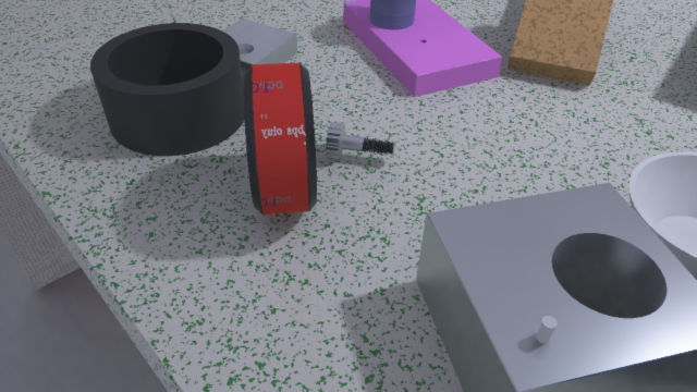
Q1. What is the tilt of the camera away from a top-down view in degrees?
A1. 47 deg

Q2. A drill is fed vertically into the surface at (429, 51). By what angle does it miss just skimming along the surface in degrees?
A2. 90 deg

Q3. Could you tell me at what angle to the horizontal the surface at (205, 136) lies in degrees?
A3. 90 deg

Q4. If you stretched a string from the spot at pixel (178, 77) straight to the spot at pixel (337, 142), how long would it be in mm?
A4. 154 mm

